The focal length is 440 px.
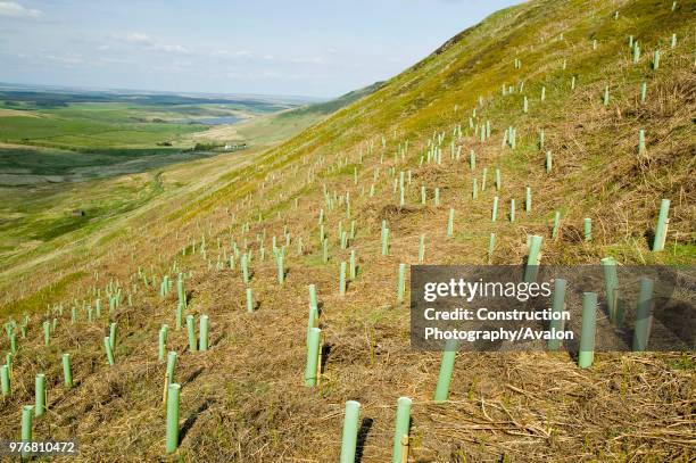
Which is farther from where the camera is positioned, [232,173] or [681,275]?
[232,173]

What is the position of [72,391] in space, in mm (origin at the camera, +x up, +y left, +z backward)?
(-3583, 6162, -9891)

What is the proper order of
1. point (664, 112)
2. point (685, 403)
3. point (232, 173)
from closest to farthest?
point (685, 403) < point (664, 112) < point (232, 173)

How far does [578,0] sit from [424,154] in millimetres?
45461

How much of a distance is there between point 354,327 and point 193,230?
103ft

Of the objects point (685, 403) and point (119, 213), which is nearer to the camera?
point (685, 403)

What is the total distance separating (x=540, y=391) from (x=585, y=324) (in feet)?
3.73

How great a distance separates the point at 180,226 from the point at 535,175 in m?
34.5

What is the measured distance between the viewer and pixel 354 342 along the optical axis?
854cm

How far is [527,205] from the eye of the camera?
13656 millimetres

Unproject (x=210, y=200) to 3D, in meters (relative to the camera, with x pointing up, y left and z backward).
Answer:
(3.48, 15.53, -50.16)

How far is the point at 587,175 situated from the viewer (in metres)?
14.3

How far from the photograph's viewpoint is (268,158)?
2665 inches

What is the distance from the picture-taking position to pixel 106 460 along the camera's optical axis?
6594 mm

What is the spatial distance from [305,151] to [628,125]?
42214mm

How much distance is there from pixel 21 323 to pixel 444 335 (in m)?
24.4

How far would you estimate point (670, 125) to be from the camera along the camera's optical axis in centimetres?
1345

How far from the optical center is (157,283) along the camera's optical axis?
2128 cm

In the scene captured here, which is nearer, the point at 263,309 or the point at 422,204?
the point at 263,309

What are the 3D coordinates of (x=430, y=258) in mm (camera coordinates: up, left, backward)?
(-764, -2308, -12391)

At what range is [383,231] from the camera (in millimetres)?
13766

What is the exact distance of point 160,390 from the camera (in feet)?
27.7

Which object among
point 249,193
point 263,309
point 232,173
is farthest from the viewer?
point 232,173
